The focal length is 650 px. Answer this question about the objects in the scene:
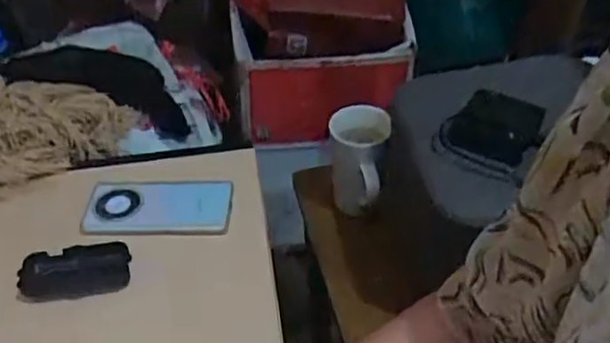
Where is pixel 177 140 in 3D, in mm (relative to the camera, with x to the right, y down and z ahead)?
(-210, -49, 1055)

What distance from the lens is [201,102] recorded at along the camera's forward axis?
1.166 m

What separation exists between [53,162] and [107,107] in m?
0.112

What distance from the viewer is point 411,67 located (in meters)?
1.435

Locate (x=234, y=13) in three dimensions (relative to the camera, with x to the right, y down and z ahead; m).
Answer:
(-0.147, -0.318, 1.341)

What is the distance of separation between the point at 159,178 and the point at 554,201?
489 mm

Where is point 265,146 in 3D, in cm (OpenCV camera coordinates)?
(-8.7, -5.2, 138.5)

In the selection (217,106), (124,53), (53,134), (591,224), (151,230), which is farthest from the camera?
(217,106)

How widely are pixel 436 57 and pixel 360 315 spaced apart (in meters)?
0.770

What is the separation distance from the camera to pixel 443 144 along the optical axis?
71.6 cm

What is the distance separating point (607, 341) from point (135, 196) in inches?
21.52

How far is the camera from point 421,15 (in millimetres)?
1457

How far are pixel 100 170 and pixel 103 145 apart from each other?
0.077 meters

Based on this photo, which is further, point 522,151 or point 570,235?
point 522,151

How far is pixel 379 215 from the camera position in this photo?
89.6 cm

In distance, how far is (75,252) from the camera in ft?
2.095

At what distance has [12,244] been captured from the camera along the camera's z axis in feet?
2.385

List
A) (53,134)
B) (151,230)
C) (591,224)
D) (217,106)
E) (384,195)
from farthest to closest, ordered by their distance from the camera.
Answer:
(217,106), (384,195), (53,134), (151,230), (591,224)

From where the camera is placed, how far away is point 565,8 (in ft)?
4.989

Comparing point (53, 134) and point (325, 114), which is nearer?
point (53, 134)

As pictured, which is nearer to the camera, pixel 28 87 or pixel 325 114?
pixel 28 87

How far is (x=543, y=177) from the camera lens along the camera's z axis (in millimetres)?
353

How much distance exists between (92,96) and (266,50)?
0.665 meters
